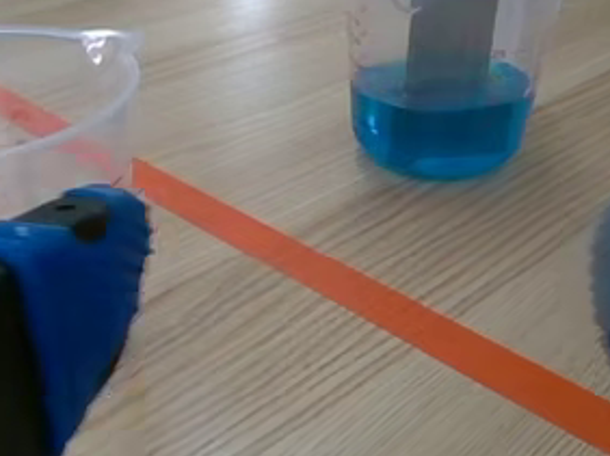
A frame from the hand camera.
Relative to the camera, is the spot at pixel (572, 42) nearer than the spot at pixel (286, 91)?
[a] No
[b] Yes
Answer:
a
Quick one: the spot at pixel (50, 70) nearer the lens than the spot at pixel (249, 260)?
[a] No
[b] Yes
Answer:
b
The spot at pixel (223, 217) vs the spot at pixel (146, 94), which is nearer the lens?
[a] the spot at pixel (223, 217)
[b] the spot at pixel (146, 94)
Answer:
a
Estimate, in the real 3D scene, the distance from the spot at pixel (223, 217) to the spot at pixel (50, 70).
[a] 104 mm
[b] 155 mm
Answer:
a
Quick one: depth of the spot at pixel (245, 292)?
[a] 150 mm
[b] 288 mm
[c] 553 mm
Answer:
b
How much distance lies between the spot at pixel (572, 42) and the spot at pixel (245, 292), point to point?
[a] 195 mm
[b] 337 mm
Answer:
b
